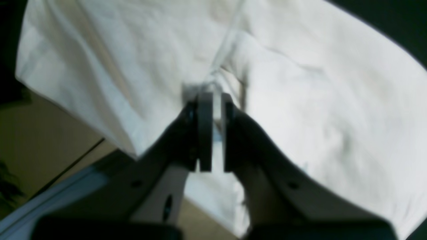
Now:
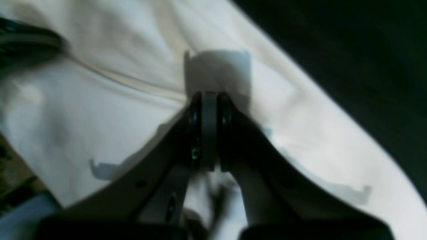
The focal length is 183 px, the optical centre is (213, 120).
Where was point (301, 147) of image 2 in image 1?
[309, 46]
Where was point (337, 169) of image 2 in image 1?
[338, 57]
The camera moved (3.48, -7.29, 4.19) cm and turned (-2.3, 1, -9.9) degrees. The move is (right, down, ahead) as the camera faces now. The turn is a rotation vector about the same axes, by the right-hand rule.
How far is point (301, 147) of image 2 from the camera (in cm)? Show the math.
In image 1: (309, 46)
Lens distortion: small
Without the rotation = (309, 46) rotated by (2.3, -1, 9.9) degrees = (318, 56)
Shift in y = 56 - 147 = -91 px
Pixels from centre = 56 - 120 = -64 px
Depth = (focal length · move down - pixels from centre · move ahead) / shift = (183 · (-7.29) - (-64) · 4.19) / (-91) = (-1334.07 - (-268.16)) / (-91) = -1065.91 / (-91) = 11.7 cm
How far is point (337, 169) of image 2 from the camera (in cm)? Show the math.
In image 1: (338, 57)
Lens distortion: small
Without the rotation = (338, 57) rotated by (2.3, -1, 9.9) degrees = (344, 72)
Shift in y = 72 - 169 = -97 px
Pixels from centre = 72 - 120 = -48 px
Depth = (focal length · move down - pixels from centre · move ahead) / shift = (183 · (-7.29) - (-48) · 4.19) / (-97) = (-1334.07 - (-201.12)) / (-97) = -1132.95 / (-97) = 11.7 cm
